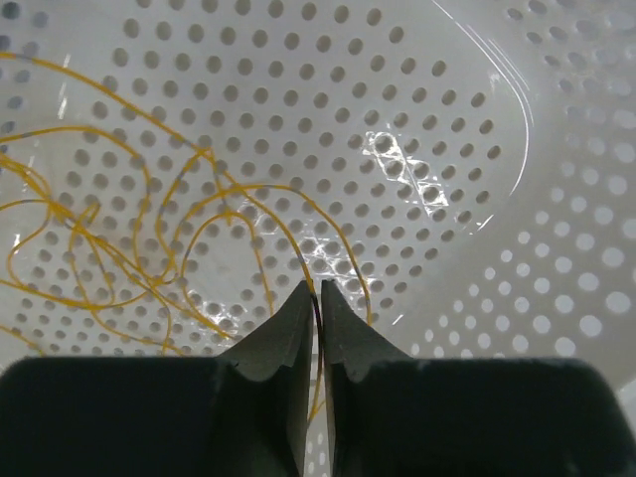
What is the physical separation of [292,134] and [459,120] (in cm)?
7.0

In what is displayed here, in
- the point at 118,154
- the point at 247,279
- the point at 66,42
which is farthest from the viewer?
the point at 247,279

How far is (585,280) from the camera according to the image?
141 mm

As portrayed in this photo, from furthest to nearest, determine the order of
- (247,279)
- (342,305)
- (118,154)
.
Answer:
(247,279) > (118,154) > (342,305)

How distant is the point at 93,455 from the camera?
0.03 metres

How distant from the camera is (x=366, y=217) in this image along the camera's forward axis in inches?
7.20

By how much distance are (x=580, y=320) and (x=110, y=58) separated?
0.20 metres

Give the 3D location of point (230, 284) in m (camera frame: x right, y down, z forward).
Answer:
(-0.047, 0.021, 0.201)

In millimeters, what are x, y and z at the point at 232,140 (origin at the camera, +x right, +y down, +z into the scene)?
(-38, -44, 166)

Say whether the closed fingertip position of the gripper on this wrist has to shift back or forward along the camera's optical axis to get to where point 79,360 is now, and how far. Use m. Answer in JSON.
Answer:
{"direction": "back", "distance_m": 0.115}

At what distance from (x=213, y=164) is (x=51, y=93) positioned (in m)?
0.07

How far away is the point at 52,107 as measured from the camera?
156 mm

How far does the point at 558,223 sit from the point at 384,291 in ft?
0.28

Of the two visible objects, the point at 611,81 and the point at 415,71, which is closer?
the point at 611,81

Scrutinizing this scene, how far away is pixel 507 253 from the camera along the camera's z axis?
174mm

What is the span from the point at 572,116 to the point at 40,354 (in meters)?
0.29

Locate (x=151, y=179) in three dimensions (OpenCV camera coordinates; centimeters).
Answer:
(-7.6, -2.9, 17.4)

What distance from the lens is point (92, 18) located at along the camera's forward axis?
14.2 centimetres

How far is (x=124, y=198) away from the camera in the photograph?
0.18m

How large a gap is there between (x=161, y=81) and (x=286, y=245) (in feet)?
0.29

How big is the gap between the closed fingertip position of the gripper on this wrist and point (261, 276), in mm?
57

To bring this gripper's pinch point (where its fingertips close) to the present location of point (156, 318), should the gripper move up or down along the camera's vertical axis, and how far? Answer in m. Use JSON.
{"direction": "down", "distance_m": 0.023}

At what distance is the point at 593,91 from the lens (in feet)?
0.43

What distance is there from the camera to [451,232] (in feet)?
0.61

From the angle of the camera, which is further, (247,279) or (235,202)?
(247,279)

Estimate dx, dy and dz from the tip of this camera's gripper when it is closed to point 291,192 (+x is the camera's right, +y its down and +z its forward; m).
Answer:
(-0.011, -0.041, 0.028)

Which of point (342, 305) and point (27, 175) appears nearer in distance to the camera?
point (342, 305)
